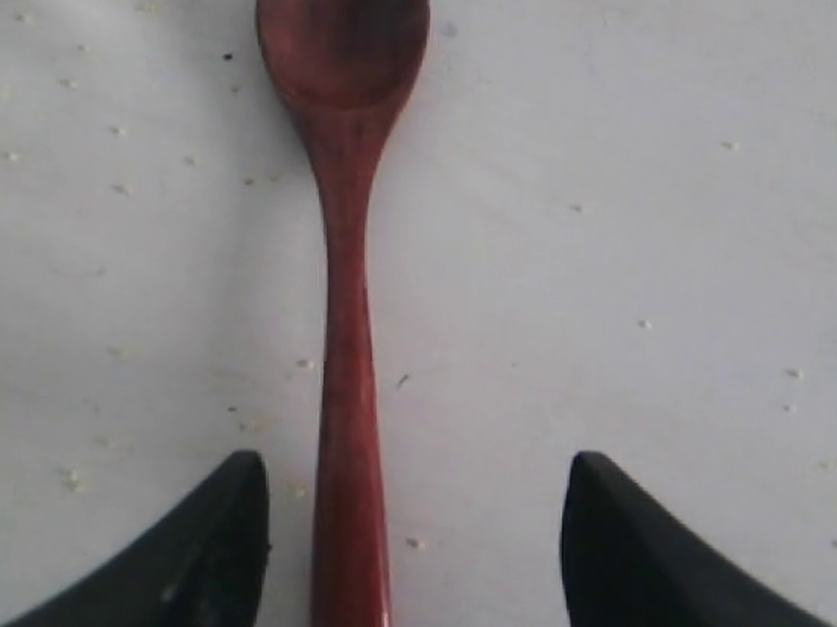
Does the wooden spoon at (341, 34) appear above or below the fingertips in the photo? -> In the photo, the wooden spoon at (341, 34) is above the fingertips.
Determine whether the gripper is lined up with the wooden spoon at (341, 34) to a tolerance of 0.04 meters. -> No.
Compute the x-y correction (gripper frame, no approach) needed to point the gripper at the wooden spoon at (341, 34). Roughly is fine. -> Move 1 inch to the left and 3 inches up.
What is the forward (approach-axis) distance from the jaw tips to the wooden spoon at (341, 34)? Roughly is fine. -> 4 inches in the pointing direction.
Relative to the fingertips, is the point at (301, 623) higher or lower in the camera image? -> In the camera image, the point at (301, 623) appears lower than the fingertips.
